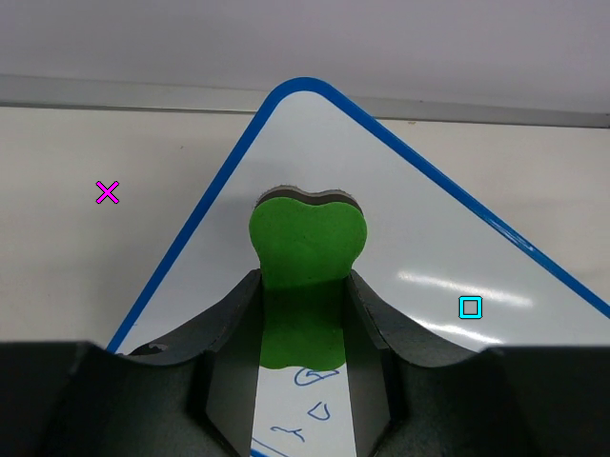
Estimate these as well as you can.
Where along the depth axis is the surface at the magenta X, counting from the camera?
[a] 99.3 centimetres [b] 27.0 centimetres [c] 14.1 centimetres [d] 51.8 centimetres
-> [b]
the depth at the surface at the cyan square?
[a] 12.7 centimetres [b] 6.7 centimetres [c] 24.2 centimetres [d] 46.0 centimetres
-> [c]
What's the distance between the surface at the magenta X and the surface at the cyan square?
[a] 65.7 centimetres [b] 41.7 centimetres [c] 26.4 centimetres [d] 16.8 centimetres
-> [c]
